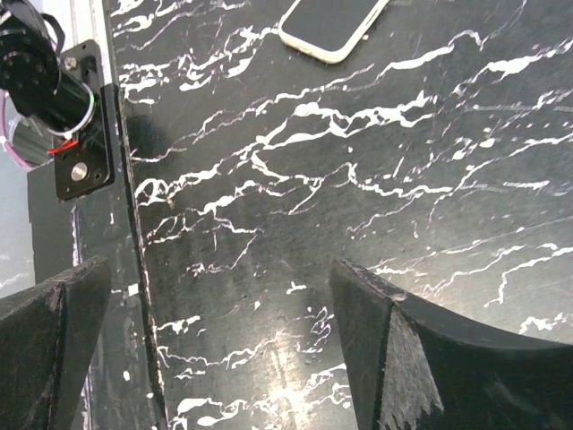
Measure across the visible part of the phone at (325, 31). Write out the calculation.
Actual size ≈ 8.2 cm
Opposite edges: (278, 31), (365, 31)
Size in pixels = 365 - 278 = 87 px
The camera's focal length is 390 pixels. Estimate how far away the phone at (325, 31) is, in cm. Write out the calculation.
Depth = focal length · actual size / size in pixels = 390 · 8.2 / 87 = 36.8 cm
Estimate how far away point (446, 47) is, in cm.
32.6
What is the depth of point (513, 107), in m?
0.30
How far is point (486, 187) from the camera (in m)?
0.29
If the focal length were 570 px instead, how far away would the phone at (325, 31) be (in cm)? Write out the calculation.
Depth = focal length · actual size / size in pixels = 570 · 8.2 / 87 = 53.7 cm
